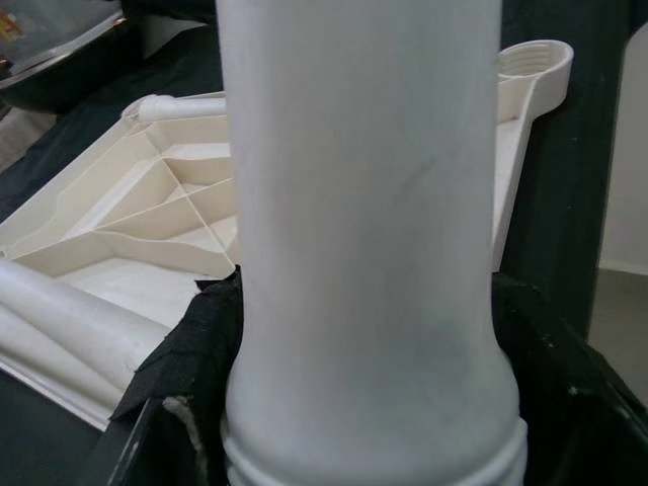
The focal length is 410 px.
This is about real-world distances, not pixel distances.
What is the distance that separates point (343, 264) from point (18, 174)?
0.682 metres

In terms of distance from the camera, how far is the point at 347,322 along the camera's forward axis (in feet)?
0.178

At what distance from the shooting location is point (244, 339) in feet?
0.215

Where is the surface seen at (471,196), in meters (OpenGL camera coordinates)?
(0.020, 0.006, -0.056)

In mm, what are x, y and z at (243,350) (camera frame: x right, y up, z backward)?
(-13, -17, -65)

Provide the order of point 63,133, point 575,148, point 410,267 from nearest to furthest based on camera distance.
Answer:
point 410,267, point 575,148, point 63,133

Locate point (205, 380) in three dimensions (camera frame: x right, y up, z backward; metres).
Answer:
(-0.019, -0.021, -0.062)

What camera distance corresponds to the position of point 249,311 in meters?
0.063

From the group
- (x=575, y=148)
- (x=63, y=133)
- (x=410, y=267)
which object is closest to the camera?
(x=410, y=267)

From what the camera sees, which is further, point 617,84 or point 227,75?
point 617,84

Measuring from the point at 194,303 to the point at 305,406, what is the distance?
0.032m

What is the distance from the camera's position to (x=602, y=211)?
9.09 inches

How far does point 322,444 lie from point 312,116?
4.4 cm

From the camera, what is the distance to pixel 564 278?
8.34 inches

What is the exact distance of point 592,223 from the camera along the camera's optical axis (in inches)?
8.95

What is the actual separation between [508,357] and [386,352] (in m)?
0.028

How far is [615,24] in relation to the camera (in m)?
0.347

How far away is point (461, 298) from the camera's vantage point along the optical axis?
0.057 metres

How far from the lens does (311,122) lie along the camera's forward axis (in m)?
0.053

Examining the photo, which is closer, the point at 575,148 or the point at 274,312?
the point at 274,312

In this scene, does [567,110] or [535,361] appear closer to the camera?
[535,361]

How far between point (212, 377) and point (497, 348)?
45 mm
